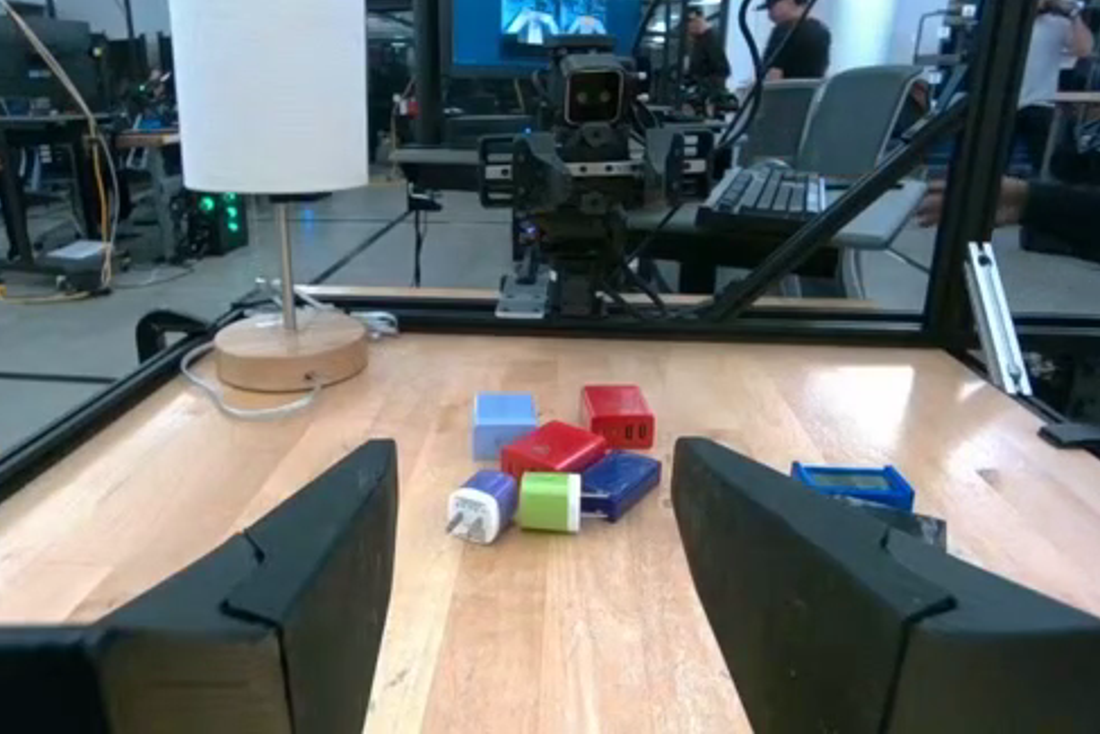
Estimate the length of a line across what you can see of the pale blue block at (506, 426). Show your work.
Physical size ≈ 4.3 cm
Endpoints: (473, 426), (536, 426)
Size in pixels = 536 − 473 = 63 px
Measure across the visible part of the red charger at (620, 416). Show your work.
Physical size ≈ 5.0 cm
Endpoints: (581, 416), (653, 416)
Size in pixels = 653 − 581 = 72 px
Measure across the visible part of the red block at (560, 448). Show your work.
Physical size ≈ 6.6 cm
Endpoints: (503, 452), (605, 445)
Size in pixels = √((605 − 503)² + (452 − 445)²) = 102 px
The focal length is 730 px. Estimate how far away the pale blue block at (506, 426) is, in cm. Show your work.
Depth = focal length × physical size ÷ size in pixels = 730 × 4.3 ÷ 63 = 49.8 cm
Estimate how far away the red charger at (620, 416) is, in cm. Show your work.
Depth = focal length × physical size ÷ size in pixels = 730 × 5.0 ÷ 72 = 50.7 cm
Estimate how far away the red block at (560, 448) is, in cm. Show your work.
Depth = focal length × physical size ÷ size in pixels = 730 × 6.6 ÷ 102 = 47.2 cm
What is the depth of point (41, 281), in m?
4.39
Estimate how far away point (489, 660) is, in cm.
33.2
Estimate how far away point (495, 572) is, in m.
0.39
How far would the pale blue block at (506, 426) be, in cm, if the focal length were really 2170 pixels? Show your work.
Depth = focal length × physical size ÷ size in pixels = 2170 × 4.3 ÷ 63 = 148.1 cm
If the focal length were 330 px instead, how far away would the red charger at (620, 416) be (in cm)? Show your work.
Depth = focal length × physical size ÷ size in pixels = 330 × 5.0 ÷ 72 = 22.9 cm
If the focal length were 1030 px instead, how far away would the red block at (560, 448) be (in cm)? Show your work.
Depth = focal length × physical size ÷ size in pixels = 1030 × 6.6 ÷ 102 = 66.6 cm
